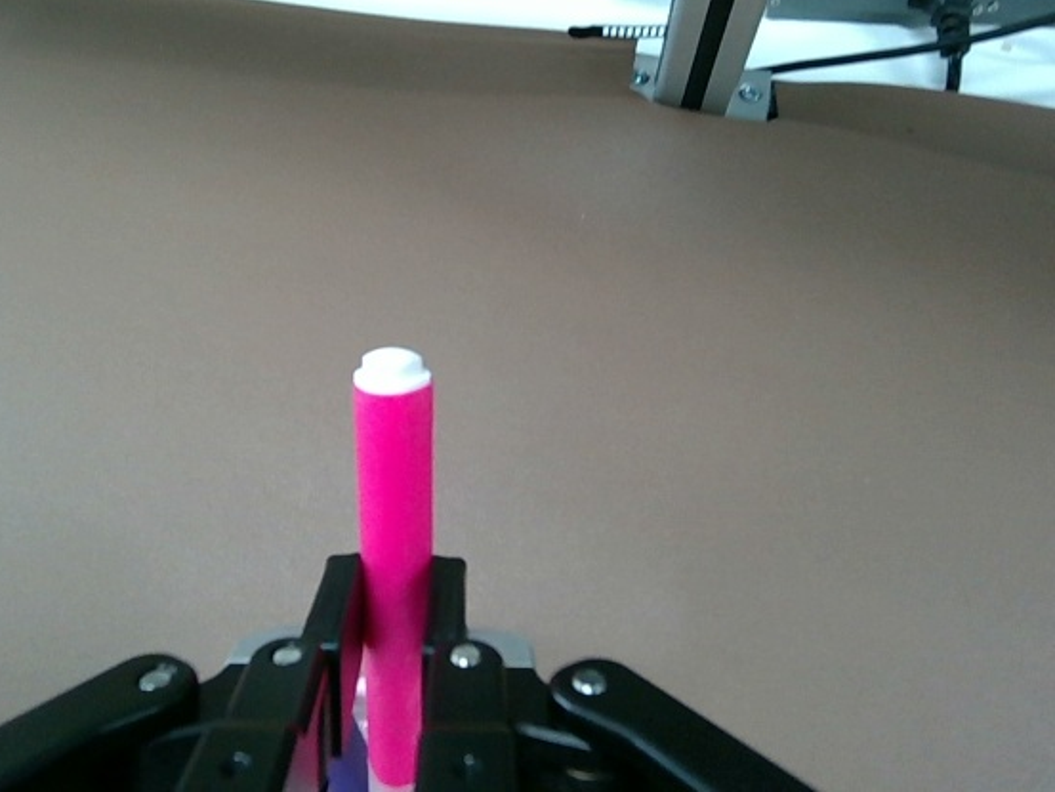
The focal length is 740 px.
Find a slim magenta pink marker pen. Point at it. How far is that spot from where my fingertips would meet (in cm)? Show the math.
Where the fingertips would meet: pixel (400, 605), depth ≈ 16.4 cm
Slim magenta pink marker pen: pixel (392, 376), depth ≈ 12.8 cm
Forward = object depth - fingertip depth = 12.8 - 16.4 = -3.6 cm
Right of the fingertips ≈ 0.1 cm
Down from the fingertips ≈ -5.3 cm
Straight-line distance = sqrt(forward^2 + right^2 + down^2) = sqrt((-3.6)^2 + 0.1^2 + (-5.3)^2) = 6.4 cm
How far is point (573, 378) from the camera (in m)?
0.335
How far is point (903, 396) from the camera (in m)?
0.322
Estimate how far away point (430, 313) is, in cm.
35.5
